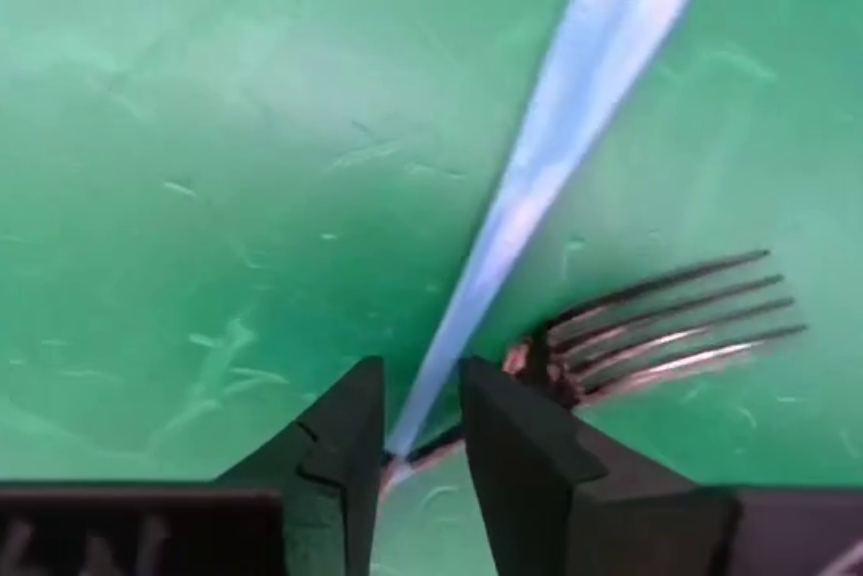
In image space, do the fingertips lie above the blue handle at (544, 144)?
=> no
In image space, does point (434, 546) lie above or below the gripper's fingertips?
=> below
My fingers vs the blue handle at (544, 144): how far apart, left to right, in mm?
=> right 26 mm
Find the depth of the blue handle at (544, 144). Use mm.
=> about 110 mm
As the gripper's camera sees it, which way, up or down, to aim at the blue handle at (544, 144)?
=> up
